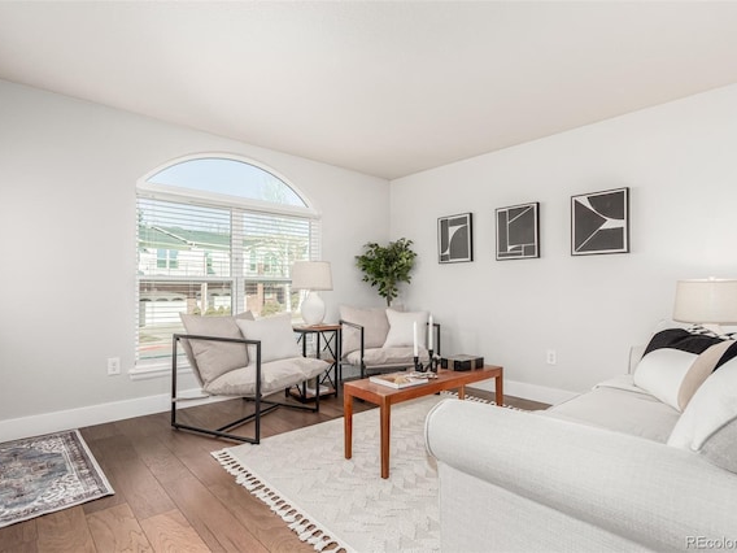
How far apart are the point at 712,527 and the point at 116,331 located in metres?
3.47

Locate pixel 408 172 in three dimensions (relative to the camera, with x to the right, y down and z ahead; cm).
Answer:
(45, -121, 489)

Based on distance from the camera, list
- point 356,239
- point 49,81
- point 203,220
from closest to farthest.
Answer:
point 49,81 → point 203,220 → point 356,239

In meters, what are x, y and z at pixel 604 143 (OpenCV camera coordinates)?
(1.88, -1.07, 3.45)

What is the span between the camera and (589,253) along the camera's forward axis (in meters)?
3.49

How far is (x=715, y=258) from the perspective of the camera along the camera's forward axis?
2.93m

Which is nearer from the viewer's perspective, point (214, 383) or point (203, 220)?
point (214, 383)

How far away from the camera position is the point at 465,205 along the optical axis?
444 centimetres

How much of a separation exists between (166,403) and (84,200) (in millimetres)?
1675

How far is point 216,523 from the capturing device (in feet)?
5.87

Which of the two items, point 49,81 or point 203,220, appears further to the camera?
point 203,220

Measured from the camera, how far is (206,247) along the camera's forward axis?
370 cm

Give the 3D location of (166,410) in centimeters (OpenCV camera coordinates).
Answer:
(-163, 108, 334)

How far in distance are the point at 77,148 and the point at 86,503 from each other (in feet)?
7.81

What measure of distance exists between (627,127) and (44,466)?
4522 millimetres

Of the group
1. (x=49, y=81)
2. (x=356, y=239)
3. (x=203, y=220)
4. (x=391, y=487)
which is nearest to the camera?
(x=391, y=487)

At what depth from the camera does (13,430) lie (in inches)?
106

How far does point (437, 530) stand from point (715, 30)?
2.82 meters

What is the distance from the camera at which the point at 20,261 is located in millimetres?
2731

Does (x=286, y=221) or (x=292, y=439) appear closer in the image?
(x=292, y=439)

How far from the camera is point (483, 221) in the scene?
14.0ft

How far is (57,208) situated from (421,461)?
9.71 feet

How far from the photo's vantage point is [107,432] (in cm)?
284
